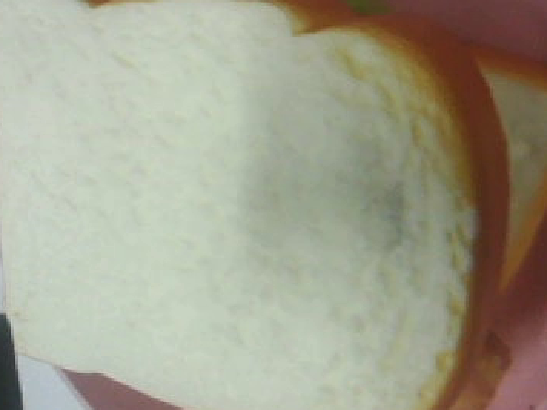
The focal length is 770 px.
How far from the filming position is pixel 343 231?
156 mm

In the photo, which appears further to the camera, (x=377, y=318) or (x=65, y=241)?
(x=65, y=241)

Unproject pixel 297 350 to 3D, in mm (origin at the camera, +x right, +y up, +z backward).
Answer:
(5, -32, -170)

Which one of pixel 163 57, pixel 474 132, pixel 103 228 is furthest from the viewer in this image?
pixel 103 228

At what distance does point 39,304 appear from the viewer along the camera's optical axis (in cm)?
20.9

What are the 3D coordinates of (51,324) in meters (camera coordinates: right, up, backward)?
(-0.059, -0.032, -0.209)

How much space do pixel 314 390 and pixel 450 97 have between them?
72 mm

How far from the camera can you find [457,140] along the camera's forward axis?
0.14 meters

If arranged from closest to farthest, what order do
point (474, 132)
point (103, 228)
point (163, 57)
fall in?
point (474, 132), point (163, 57), point (103, 228)

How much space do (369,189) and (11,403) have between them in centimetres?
7.4

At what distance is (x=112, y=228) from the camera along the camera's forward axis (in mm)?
187

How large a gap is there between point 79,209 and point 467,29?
10.4cm

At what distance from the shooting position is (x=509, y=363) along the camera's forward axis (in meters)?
0.20

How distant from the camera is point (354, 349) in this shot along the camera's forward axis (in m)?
0.16

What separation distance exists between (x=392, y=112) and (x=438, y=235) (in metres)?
0.03

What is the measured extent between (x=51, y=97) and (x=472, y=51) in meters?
0.10

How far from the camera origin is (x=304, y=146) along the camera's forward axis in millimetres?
155

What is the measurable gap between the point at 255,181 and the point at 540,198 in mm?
62

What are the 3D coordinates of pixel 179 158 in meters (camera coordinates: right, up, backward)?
(-0.021, 0.010, -0.171)

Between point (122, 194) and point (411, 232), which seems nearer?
point (411, 232)

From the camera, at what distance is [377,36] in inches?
5.62

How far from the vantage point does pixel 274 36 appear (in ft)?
0.50

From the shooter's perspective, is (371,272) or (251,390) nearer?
(371,272)
